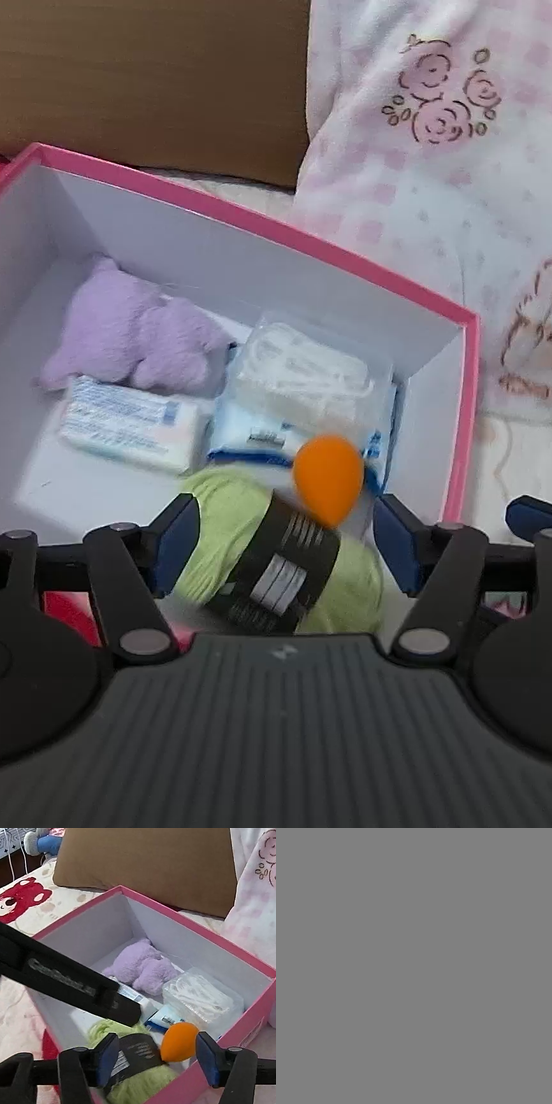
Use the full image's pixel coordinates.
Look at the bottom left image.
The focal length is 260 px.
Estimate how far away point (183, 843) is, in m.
0.342
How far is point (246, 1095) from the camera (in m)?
0.062
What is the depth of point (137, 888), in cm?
43.5
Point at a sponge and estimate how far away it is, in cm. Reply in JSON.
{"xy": [178, 1042], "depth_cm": 22.0}
